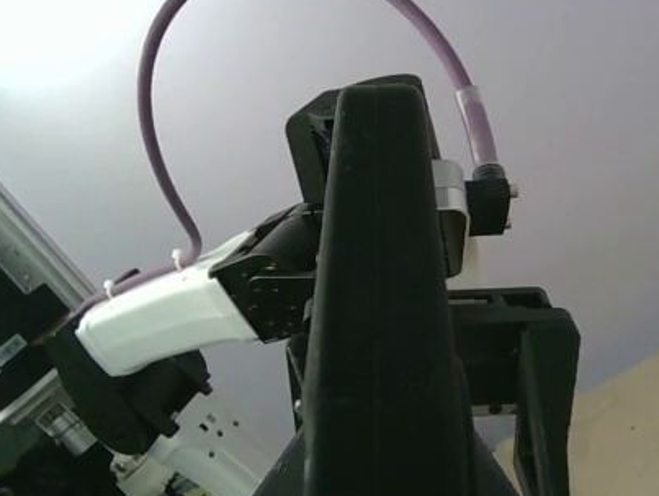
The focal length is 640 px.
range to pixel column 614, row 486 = 24.1 in
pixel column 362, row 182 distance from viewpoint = 2.9 in
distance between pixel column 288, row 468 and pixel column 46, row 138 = 33.0 in
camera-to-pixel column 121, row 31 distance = 29.4 in
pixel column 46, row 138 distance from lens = 32.2 in
